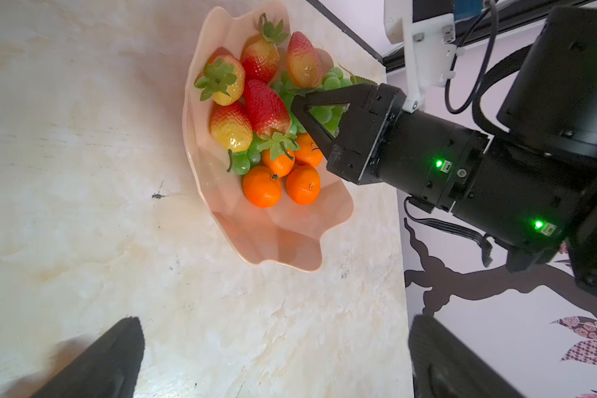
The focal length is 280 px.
gripper pushed 30 centimeters where it points... still short of the fruit bowl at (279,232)? Write 1 for yes and 0 for no. 0
Distance from the jaw tips to the strawberry at (259,52) along the approach axis? Tell me briefly. 23.2 centimeters ahead.
Where does the strawberry at (259,52) sit, left or right, with respect to the gripper? Tell me briefly. From what I can see, left.
